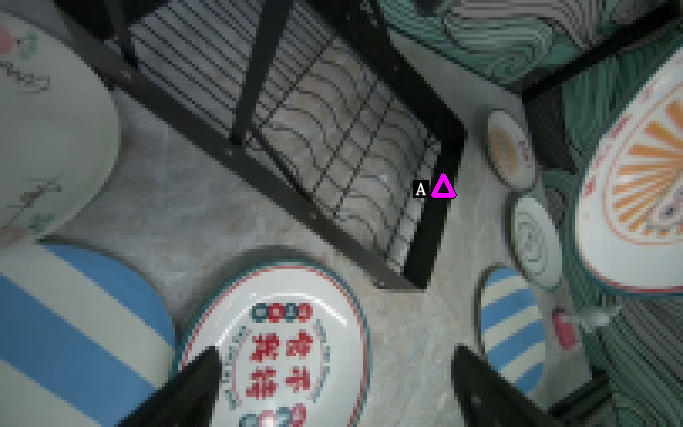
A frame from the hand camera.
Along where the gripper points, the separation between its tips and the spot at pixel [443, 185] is 283 mm.
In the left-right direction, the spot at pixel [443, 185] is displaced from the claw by 167 mm to the right.
